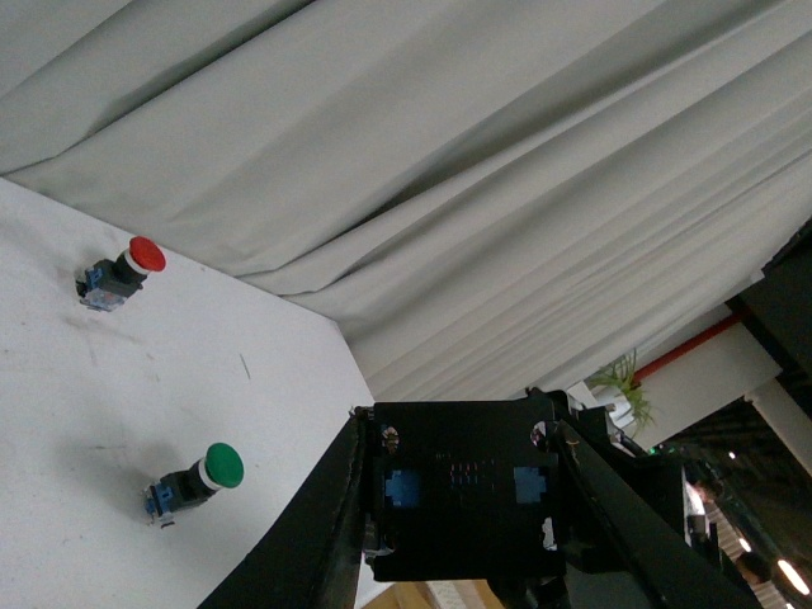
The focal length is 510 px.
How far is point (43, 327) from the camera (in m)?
0.42
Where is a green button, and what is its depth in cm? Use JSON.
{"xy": [223, 463], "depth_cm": 40.6}
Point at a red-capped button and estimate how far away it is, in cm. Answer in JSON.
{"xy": [145, 253], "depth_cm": 46.8}
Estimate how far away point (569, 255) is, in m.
1.15
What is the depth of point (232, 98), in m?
0.47
